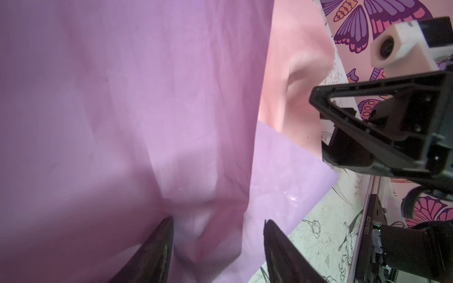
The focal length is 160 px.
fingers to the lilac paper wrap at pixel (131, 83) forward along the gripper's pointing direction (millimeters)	26
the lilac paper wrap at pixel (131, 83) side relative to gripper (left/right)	left
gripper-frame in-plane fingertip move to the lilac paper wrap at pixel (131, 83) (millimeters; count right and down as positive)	[-44, -74]
